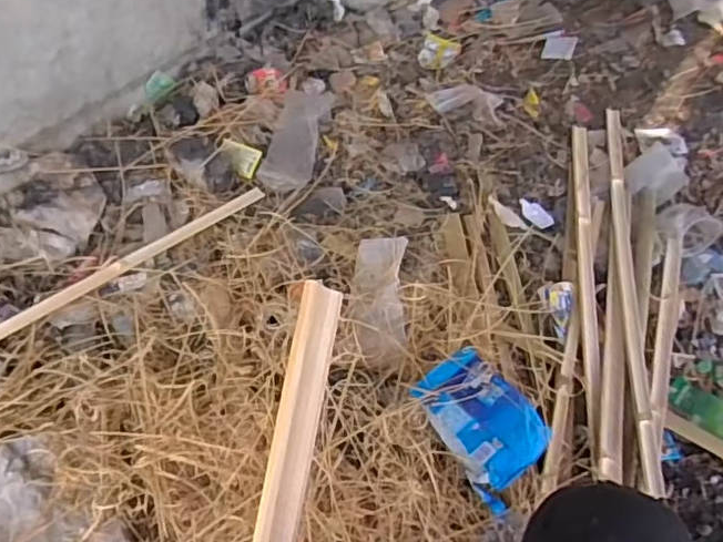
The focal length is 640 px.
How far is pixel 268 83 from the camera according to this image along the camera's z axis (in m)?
1.431

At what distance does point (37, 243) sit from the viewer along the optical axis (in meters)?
1.053

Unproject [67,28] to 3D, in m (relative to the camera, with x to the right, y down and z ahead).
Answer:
(-0.507, -0.417, 1.111)

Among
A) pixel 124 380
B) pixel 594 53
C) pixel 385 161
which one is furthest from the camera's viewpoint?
pixel 594 53

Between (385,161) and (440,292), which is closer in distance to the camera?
(440,292)

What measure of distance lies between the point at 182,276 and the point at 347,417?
15.26 inches

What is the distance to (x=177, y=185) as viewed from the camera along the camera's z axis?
1.226 m

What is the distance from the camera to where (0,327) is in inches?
38.22

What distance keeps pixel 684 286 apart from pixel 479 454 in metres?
0.571

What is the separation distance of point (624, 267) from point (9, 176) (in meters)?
1.115

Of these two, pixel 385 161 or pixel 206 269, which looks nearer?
pixel 206 269

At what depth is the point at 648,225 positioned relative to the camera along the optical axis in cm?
123.5

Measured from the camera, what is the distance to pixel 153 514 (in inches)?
30.23

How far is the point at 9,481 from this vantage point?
774 mm

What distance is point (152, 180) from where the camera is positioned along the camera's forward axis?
123.5 centimetres

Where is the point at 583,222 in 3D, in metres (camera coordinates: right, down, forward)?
(0.422, -0.092, 1.236)

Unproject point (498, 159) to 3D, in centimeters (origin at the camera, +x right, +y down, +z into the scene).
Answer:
(28.3, -23.1, 135.0)

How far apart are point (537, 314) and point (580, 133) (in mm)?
515

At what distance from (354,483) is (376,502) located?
37 millimetres

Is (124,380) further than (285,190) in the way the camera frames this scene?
No

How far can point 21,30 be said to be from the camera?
3.475 ft

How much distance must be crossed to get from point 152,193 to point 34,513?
2.103 feet

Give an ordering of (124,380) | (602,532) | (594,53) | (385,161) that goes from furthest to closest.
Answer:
(594,53), (385,161), (124,380), (602,532)
